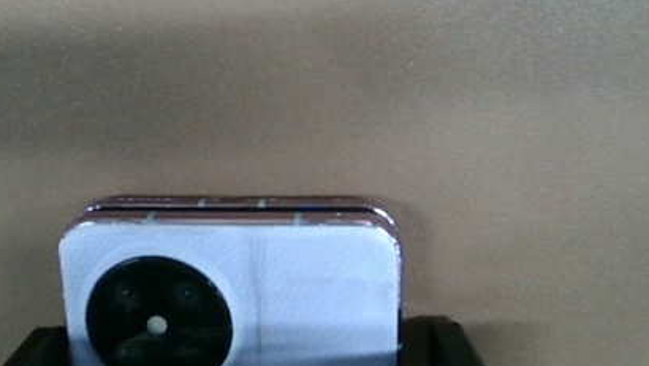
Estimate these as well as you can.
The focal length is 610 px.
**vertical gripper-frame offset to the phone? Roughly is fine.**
up 2 cm

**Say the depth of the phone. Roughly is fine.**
13 cm

